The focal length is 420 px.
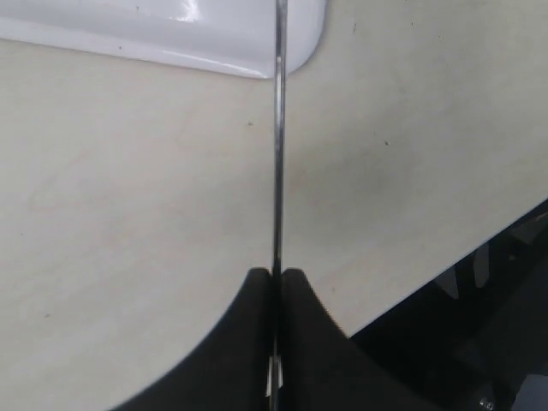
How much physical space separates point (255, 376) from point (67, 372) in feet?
0.47

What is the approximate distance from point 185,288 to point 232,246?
0.096ft

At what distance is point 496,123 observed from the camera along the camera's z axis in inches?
11.27

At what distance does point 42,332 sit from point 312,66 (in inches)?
6.69

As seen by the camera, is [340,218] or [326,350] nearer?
[326,350]

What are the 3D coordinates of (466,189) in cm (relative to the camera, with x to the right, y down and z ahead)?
(12.8, 0.2, 28.0)

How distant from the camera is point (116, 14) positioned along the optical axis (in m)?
0.17

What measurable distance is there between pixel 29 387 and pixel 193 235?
3.45 inches

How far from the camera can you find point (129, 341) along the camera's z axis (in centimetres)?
18.7

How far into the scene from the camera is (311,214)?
0.22 m

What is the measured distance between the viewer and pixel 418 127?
9.98 inches

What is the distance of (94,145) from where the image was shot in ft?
0.56

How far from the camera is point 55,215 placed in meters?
0.17

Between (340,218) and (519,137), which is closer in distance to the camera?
(340,218)

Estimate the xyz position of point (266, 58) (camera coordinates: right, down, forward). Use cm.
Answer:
(-0.3, -6.0, 19.7)

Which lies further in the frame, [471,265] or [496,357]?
[471,265]

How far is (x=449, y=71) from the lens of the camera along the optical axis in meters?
0.26

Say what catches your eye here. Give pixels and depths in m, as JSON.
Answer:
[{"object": "skewer", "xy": [277, 154], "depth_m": 0.211}]
